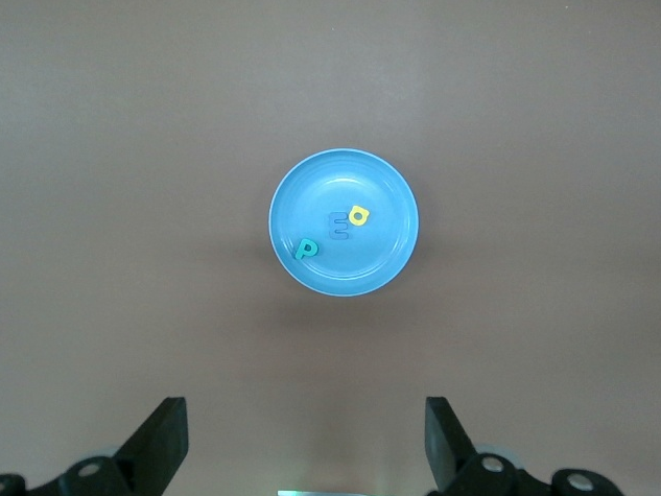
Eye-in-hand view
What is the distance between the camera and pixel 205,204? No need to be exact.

~56 cm

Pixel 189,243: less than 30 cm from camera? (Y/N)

N

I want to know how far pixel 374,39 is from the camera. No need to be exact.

~51 cm

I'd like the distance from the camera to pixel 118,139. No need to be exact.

~55 cm

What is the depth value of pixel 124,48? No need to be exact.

~52 cm

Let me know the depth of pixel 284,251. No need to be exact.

~55 cm

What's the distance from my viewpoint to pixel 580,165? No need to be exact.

~53 cm

